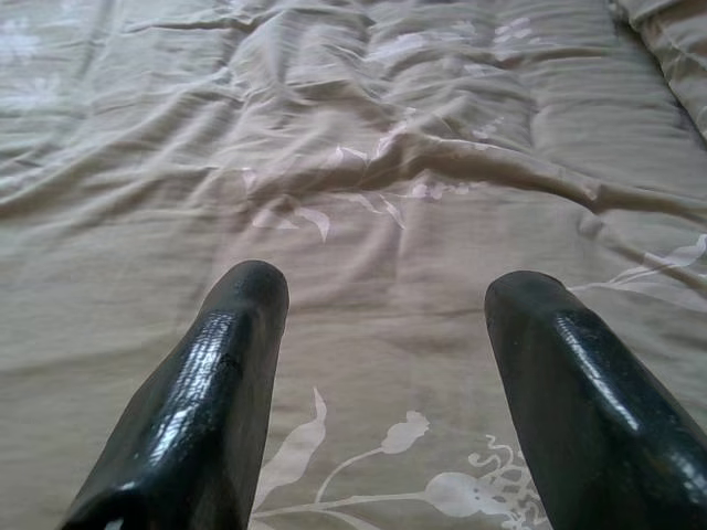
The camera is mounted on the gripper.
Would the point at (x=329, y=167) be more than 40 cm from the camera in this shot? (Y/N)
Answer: N
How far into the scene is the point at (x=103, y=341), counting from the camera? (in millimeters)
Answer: about 226 mm
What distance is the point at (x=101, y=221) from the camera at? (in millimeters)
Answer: about 266 mm
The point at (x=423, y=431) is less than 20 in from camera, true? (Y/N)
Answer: Y
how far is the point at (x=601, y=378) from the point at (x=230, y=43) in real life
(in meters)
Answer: about 0.396 m
